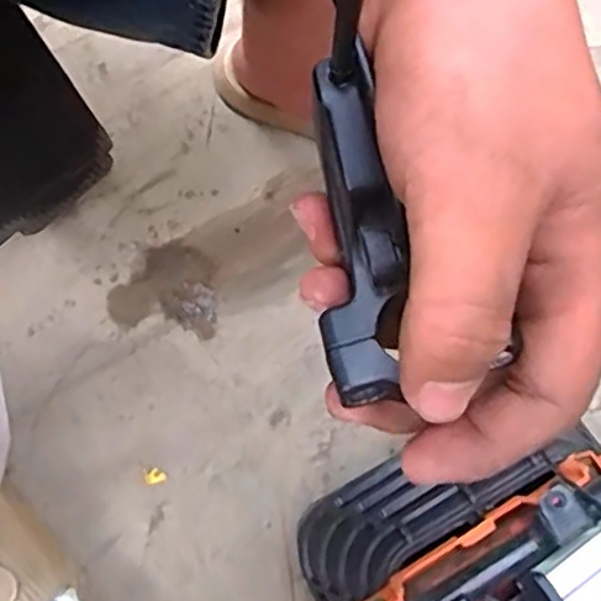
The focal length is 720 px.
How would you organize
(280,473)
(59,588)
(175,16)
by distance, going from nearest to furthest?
(175,16)
(59,588)
(280,473)

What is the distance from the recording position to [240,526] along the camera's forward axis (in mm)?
713

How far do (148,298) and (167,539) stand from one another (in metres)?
0.231

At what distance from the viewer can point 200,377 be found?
732 mm

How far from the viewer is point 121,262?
740 millimetres

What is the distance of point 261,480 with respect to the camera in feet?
2.355

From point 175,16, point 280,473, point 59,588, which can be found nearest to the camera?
point 175,16

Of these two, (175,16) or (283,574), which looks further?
(283,574)

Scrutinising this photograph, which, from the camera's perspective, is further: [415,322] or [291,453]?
[291,453]

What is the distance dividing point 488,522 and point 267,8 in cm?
37.6

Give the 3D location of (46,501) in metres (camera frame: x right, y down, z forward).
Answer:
(-0.239, 0.187, 0.694)

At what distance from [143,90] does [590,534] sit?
1.958 feet

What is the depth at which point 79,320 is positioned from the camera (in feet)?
2.402

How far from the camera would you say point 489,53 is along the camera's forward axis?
15.2 cm

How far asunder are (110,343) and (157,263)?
93 millimetres

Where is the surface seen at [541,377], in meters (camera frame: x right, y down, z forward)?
(0.061, 0.019, 0.190)

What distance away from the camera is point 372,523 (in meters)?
0.552

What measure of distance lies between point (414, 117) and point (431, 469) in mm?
95

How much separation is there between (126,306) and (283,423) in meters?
0.197

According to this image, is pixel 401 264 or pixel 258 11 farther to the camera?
pixel 258 11

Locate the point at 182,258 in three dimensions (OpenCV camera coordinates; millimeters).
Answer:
(-123, -44, 746)

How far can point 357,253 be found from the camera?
20.0cm

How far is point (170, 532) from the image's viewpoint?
27.85 inches
